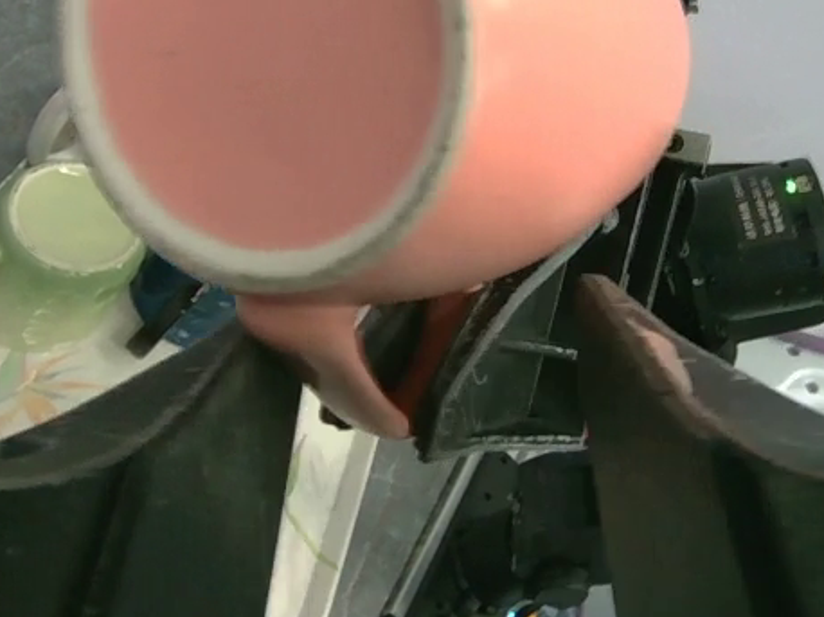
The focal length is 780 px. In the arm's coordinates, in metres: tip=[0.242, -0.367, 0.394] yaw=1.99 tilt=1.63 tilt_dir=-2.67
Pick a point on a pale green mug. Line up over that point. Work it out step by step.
Pale green mug: at (42, 270)
Where the gripper would land: (388, 335)
Gap right in the picture ≈ -0.047 m
Gap up in the picture ≈ 0.162 m
Picture right, in the arm's axes = (cos(yaw), sin(yaw)) = (cos(1.99), sin(1.99)) = (-0.407, 0.913)
Picture up, in the arm's axes = (-sin(yaw), cos(yaw)) = (-0.913, -0.407)
Move = gap right × picture right + gap up × picture up = -0.047 × (-0.407, 0.913) + 0.162 × (-0.913, -0.407) = (-0.129, -0.109) m
Target = tip + move = (0.242, -0.367) + (-0.129, -0.109) = (0.113, -0.476) m
Distance to move = √((-0.129)² + (-0.109)²) = 0.169 m
Lined up already (within 0.02 m)? 0.169 ≥ 0.02, so no
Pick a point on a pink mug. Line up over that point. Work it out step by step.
Pink mug: at (376, 36)
Where the gripper would land: (388, 335)
Gap right in the picture ≈ -0.050 m
Gap up in the picture ≈ -0.024 m, after correcting for the viewing angle (in raw pixels, the point is above the landing spot)
Picture right, in the arm's axes = (cos(yaw), sin(yaw)) = (cos(1.99), sin(1.99)) = (-0.407, 0.913)
Picture up, in the arm's axes = (-sin(yaw), cos(yaw)) = (-0.913, -0.407)
Move = gap right × picture right + gap up × picture up = -0.050 × (-0.407, 0.913) + (-0.024) × (-0.913, -0.407) = (0.042, -0.036) m
Target = tip + move = (0.242, -0.367) + (0.042, -0.036) = (0.284, -0.403) m
Distance to move = √(0.042² + (-0.036)²) = 0.055 m
Lined up already (within 0.02 m)? 0.055 ≥ 0.02, so no
